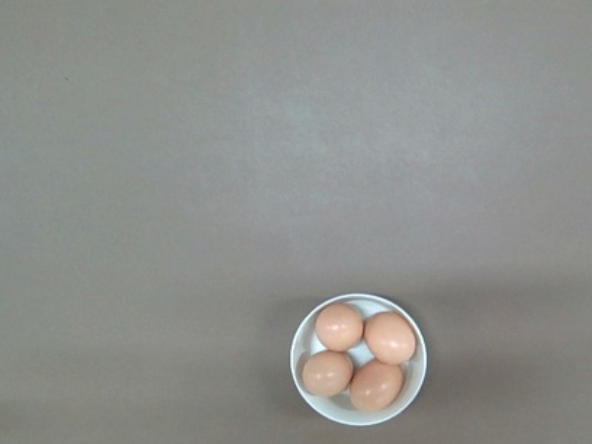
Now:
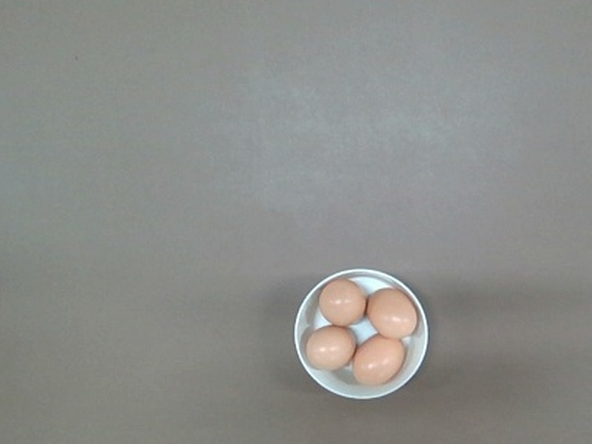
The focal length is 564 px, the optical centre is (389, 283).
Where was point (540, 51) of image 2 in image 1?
[539, 69]
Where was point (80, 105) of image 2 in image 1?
[70, 126]
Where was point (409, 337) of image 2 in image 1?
[408, 362]
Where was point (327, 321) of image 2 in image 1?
[323, 346]
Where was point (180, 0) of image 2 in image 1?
[172, 19]
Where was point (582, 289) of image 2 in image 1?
[583, 310]
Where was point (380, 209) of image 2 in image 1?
[377, 231]
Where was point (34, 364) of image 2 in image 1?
[24, 390]
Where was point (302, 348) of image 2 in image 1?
[298, 375]
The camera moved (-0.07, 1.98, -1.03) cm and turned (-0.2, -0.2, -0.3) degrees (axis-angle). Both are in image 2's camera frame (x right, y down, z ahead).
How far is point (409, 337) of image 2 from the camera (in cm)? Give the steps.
Match in image 1: (408, 362)
Lens distortion: small
Without the rotation = (408, 362) rotated by (0.2, 0.2, 0.3) degrees = (410, 360)
Shift in y = 360 - 337 = 23 px
Pixels from centre = 360 - 283 = 77 px
Depth = (focal length * move down - pixels from centre * move ahead) / shift = (564 * 1.98 - 77 * (-1.03)) / 23 = (1116.72 - (-79.31)) / 23 = 1196.03 / 23 = 52.0 cm
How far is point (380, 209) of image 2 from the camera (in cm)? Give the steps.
Match in image 1: (377, 231)
Lens distortion: small
Without the rotation = (377, 231) rotated by (0.2, 0.2, 0.3) degrees = (379, 229)
Shift in y = 229 - 209 = 20 px
Pixels from centre = 229 - 283 = -54 px
Depth = (focal length * move down - pixels from centre * move ahead) / shift = (564 * 1.98 - (-54) * (-1.03)) / 20 = (1116.72 - 55.62) / 20 = 1061.1 / 20 = 53.1 cm
